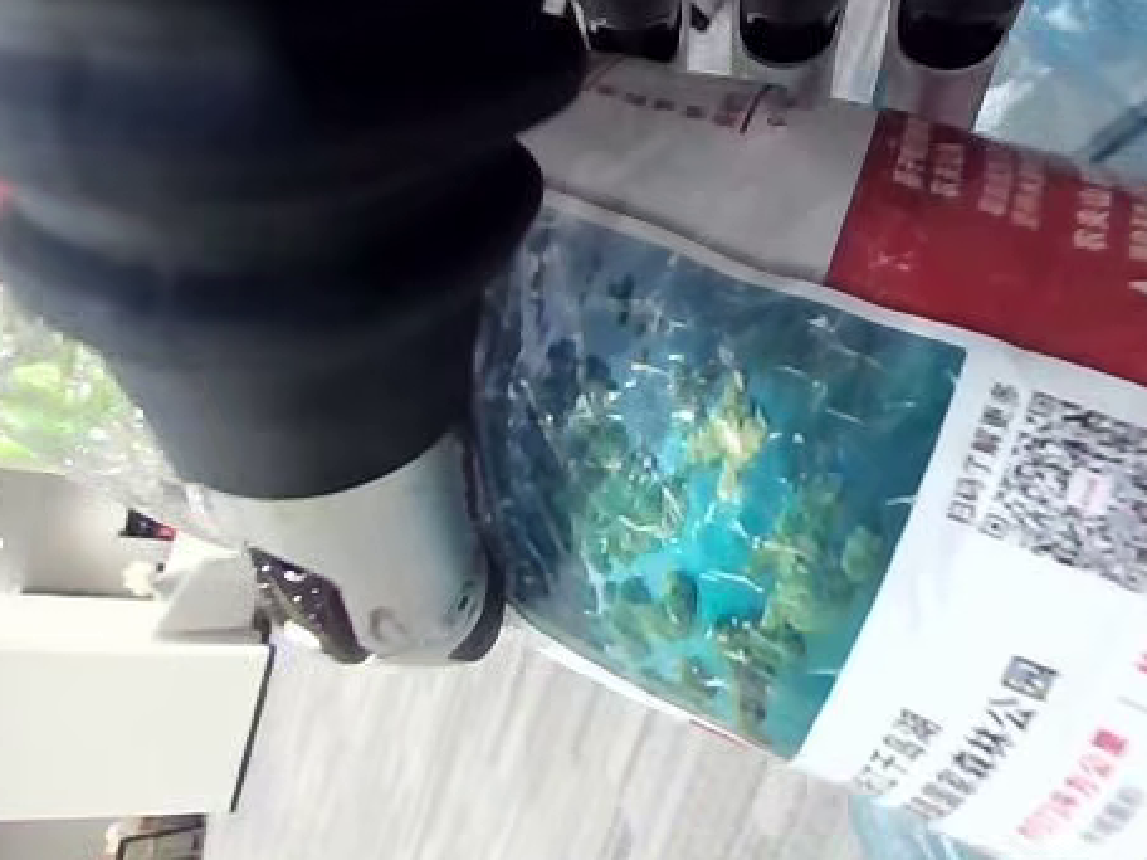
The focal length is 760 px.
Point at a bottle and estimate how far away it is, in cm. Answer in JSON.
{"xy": [1035, 494], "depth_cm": 6.9}
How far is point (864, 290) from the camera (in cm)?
7.5
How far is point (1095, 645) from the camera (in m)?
0.067
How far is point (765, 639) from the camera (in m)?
0.076
